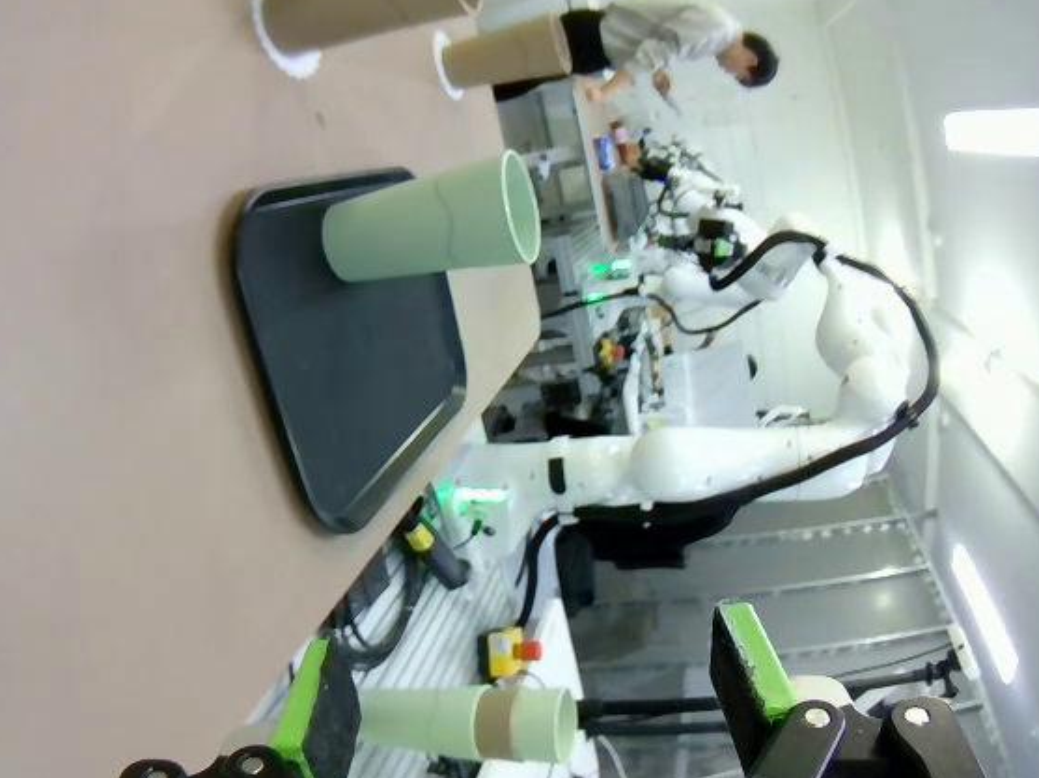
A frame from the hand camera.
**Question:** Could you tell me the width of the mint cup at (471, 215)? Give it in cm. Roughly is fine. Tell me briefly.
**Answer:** In reality, the mint cup at (471, 215) is 7 cm wide.

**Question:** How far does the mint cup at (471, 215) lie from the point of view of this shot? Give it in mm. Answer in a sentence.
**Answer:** From the viewpoint of this photo, the mint cup at (471, 215) is 471 mm away.

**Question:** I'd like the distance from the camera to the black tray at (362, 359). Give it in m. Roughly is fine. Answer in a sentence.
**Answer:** The range from the camera to the black tray at (362, 359) is 0.56 m.

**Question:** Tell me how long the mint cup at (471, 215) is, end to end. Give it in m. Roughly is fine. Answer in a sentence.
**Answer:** The maximum extent of the mint cup at (471, 215) is roughly 0.17 m.

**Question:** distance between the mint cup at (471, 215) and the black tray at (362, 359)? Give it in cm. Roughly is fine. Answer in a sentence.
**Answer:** The real-world distance between the mint cup at (471, 215) and the black tray at (362, 359) is approximately 16 cm.

